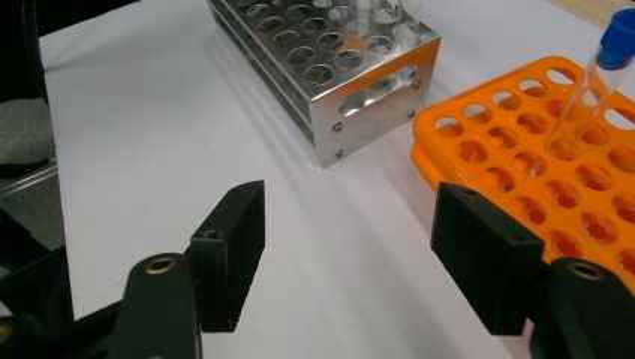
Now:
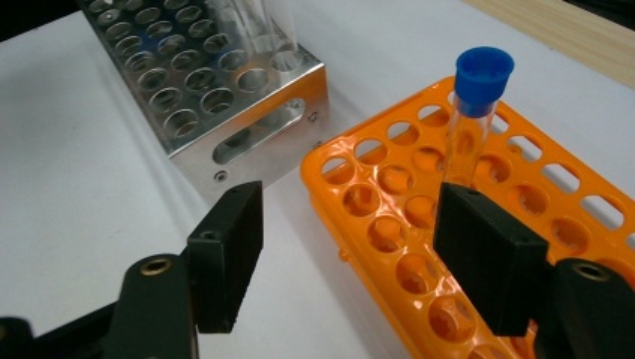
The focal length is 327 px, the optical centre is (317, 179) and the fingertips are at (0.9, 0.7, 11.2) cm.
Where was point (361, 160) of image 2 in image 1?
[469, 121]
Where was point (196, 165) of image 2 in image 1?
[326, 113]
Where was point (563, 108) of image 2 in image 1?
out of view
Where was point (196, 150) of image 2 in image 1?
[331, 98]
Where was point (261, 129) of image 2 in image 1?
[373, 90]
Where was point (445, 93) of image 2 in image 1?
[544, 70]
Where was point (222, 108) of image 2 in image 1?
[354, 65]
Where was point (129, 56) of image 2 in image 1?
[261, 19]
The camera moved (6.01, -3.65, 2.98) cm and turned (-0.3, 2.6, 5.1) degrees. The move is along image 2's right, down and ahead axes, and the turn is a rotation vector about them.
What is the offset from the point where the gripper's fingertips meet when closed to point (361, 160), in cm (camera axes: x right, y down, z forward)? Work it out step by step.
In image 1: (469, 121)
Lens distortion: small
Without the rotation = (469, 121) rotated by (0.3, -2.6, -5.1) degrees = (446, 108)
Parallax in x = 446 - 361 = 85 px
Pixels from centre = 446 - 317 = 129 px
Depth = (focal length * move right - pixels from centre * move ahead) / parallax = (327 * 6.01 - 129 * 2.98) / 85 = (1965.27 - 384.42) / 85 = 1580.85 / 85 = 18.6 cm
Right of the camera = (x - centre x) * depth / focal length = (361 - 317) * 18.6 / 327 = 2.5 cm
Down from the camera = (y - centre y) * depth / focal length = (160 - 179) * 18.6 / 327 = -1.1 cm
Offset = (right, down, depth) - fingertips = (2.5, -1.1, 18.6) - (0.9, 0.7, 11.2) = (1.6, -1.8, 7.4) cm
Would the fingertips close on that exact spot? no
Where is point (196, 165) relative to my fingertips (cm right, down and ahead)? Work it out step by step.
In image 1: (326, 113)
Lens distortion: small
Without the rotation = (326, 113) rotated by (0.3, -2.6, -5.1) degrees = (305, 111)
Parallax in x = 305 - 196 = 109 px
Pixels from centre = 305 - 317 = -12 px
Depth = (focal length * move right - pixels from centre * move ahead) / parallax = (327 * 6.01 - (-12) * 2.98) / 109 = (1965.27 - (-35.76)) / 109 = 2001.03 / 109 = 18.4 cm
Right of the camera = (x - centre x) * depth / focal length = (196 - 317) * 18.4 / 327 = -6.8 cm
Down from the camera = (y - centre y) * depth / focal length = (165 - 179) * 18.4 / 327 = -0.8 cm
Offset = (right, down, depth) - fingertips = (-6.8, -0.8, 18.4) - (0.9, 0.7, 11.2) = (-7.7, -1.5, 7.2) cm
Would the fingertips close on that exact spot? no
